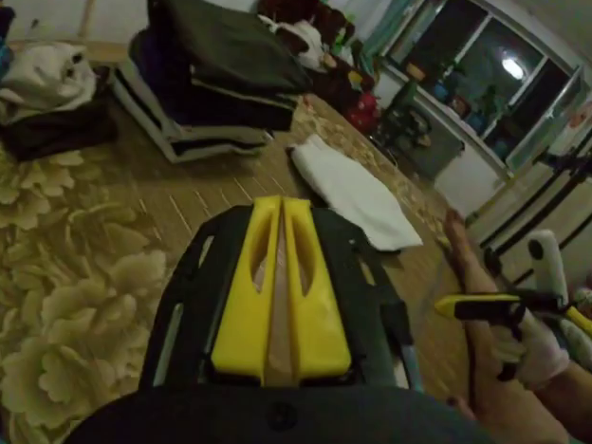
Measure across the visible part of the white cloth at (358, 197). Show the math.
Actual size ≈ 43.7 cm
Endpoints: (300, 145), (413, 246)
Apparent size = √((413 - 300)² + (246 - 145)²) = 152 px
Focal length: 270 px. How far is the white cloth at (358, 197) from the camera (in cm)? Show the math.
Distance from the camera = focal length × actual size / apparent size = 270 × 43.7 / 152 = 77.6 cm
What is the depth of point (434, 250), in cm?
92.0
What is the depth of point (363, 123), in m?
2.916
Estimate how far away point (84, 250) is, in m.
0.323
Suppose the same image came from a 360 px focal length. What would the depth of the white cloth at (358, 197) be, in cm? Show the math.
Distance from the camera = focal length × actual size / apparent size = 360 × 43.7 / 152 = 103.5 cm
